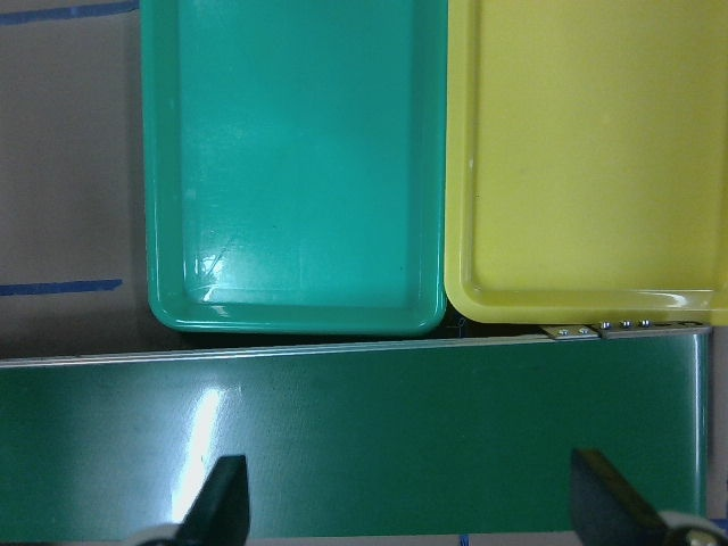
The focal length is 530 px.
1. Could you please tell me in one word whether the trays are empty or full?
Empty
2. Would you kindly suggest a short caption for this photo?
Workspace seen from above
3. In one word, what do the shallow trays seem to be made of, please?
Plastic
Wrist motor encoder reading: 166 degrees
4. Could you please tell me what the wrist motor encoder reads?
The wrist motor encoder reads 166 degrees.
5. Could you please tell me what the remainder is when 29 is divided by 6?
The remainder is 5
6. Next, the distance between the green tray near <297, 171> and the yellow tray near <592, 149>. [centimeters] No need to be exact. Number only.
25
